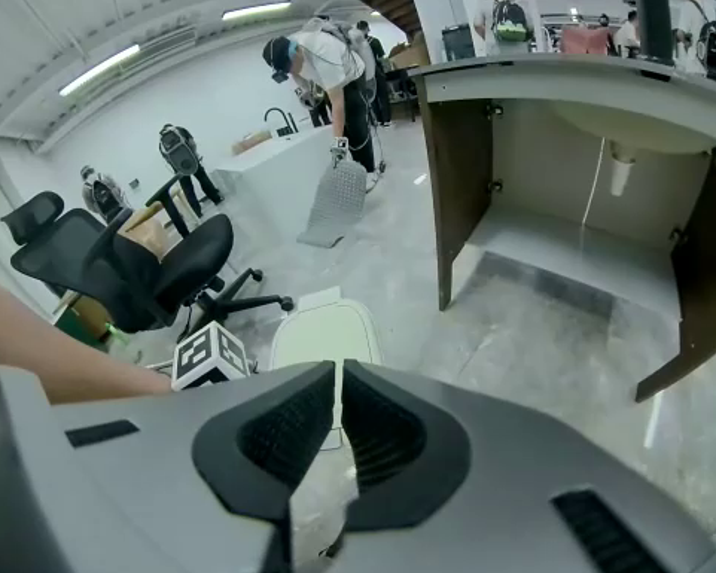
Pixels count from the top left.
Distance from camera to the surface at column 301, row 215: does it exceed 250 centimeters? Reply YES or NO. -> NO
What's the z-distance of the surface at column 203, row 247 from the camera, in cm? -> about 74.7 centimeters
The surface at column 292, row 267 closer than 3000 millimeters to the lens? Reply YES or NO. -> YES
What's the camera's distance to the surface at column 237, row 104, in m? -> about 3.065 meters
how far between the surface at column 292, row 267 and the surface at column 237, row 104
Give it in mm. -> about 4165 millimeters
